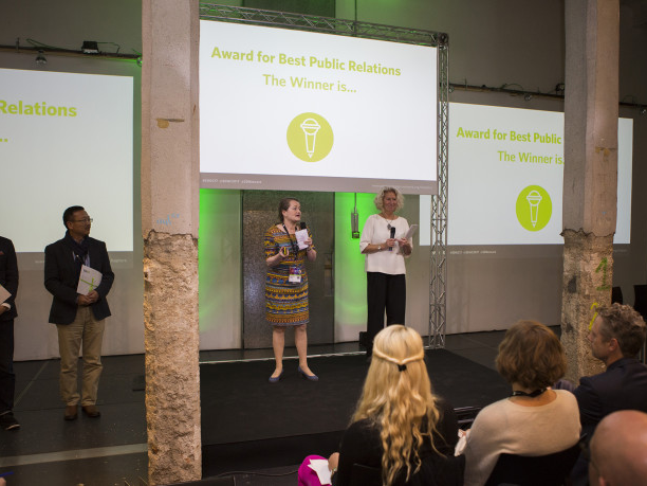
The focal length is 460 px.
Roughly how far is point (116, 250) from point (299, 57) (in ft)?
8.82

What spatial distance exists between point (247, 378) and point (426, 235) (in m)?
2.96

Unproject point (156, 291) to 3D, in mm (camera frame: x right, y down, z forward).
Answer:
(-895, 261, 2496)

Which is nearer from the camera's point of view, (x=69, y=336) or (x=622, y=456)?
(x=622, y=456)

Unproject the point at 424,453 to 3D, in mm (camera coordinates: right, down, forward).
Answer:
(307, 639, 1405)

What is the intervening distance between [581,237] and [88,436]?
400cm

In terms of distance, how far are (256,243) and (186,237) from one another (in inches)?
104

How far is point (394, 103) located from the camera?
15.9 ft

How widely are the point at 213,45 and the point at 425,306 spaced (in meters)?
3.90

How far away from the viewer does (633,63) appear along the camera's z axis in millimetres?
6875

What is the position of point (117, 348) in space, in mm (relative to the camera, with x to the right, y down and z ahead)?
(-2255, 1160, 5096)

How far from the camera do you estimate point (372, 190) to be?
476 centimetres

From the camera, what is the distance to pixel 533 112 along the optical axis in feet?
19.3

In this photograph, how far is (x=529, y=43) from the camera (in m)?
6.39

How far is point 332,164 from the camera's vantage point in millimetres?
4679

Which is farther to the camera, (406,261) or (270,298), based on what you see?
(406,261)

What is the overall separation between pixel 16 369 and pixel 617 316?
16.7 ft

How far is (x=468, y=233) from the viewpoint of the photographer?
19.1 ft

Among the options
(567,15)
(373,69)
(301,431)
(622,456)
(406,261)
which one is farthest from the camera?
(406,261)

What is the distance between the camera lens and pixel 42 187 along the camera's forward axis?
4.63m

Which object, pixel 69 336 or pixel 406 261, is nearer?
pixel 69 336

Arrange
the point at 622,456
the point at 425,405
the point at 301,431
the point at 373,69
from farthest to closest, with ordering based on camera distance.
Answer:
the point at 373,69, the point at 301,431, the point at 425,405, the point at 622,456

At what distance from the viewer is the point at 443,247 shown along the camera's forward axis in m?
5.76
